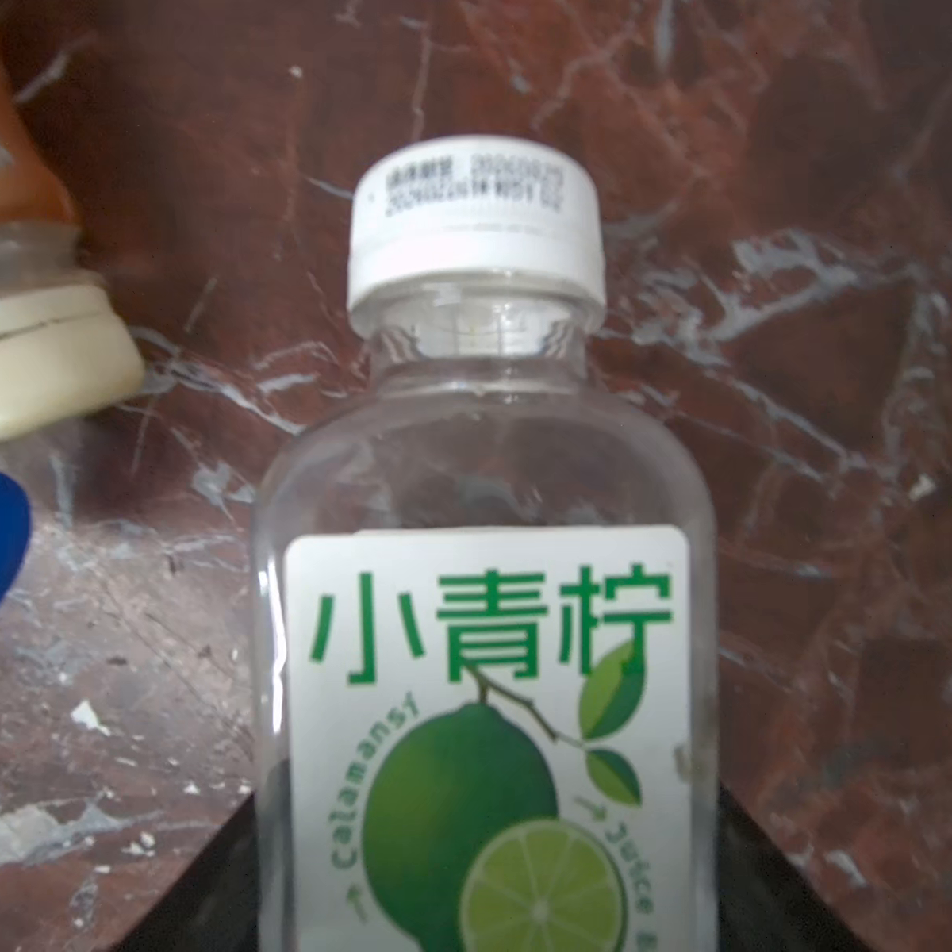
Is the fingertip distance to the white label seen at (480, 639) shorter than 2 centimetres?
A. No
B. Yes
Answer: A
